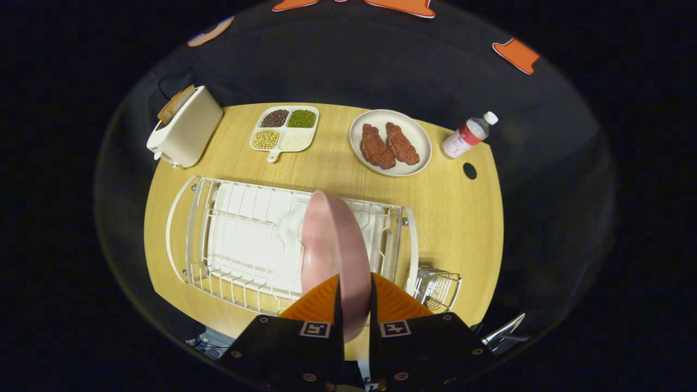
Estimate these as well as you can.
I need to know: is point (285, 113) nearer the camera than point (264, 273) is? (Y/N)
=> N
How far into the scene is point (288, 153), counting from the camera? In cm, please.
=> 35.7 cm
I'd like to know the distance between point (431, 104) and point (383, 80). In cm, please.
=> 15.8 cm
